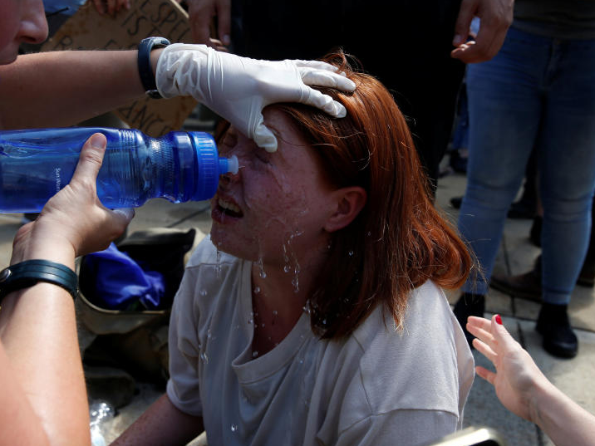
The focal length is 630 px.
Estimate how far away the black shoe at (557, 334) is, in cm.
105.6
